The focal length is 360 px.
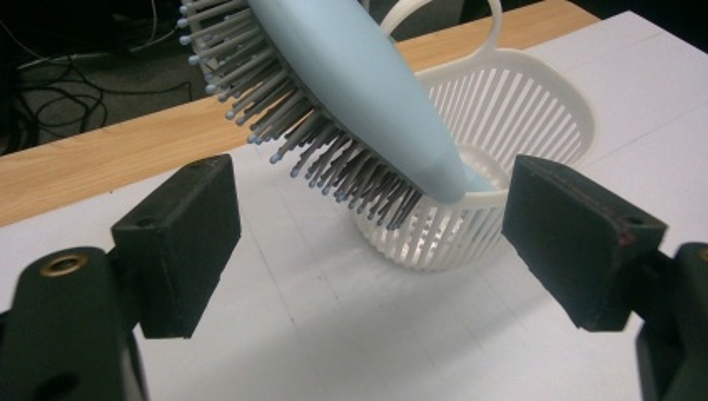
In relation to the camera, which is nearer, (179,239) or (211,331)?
(179,239)

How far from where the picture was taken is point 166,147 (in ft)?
1.046

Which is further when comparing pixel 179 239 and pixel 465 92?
pixel 465 92

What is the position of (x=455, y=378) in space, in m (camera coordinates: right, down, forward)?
(0.056, 0.100, 0.202)

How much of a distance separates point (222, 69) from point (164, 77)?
1.535m

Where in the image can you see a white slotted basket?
[535,107]

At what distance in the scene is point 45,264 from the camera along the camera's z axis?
67 millimetres

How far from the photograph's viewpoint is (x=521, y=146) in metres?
0.254

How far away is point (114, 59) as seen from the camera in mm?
1447

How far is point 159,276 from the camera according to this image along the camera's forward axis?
72 mm

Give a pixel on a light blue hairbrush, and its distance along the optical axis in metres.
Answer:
(359, 82), 0.082 metres

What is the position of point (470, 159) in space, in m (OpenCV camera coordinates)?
(0.093, -0.033, 0.291)

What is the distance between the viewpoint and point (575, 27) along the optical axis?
0.458 meters

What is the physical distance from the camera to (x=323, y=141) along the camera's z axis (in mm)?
97

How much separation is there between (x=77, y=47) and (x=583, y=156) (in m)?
1.802

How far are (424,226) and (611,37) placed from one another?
1.284 feet

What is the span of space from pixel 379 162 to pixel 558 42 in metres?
0.401

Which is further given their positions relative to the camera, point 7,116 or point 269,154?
point 7,116

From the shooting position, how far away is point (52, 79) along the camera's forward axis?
139.8cm
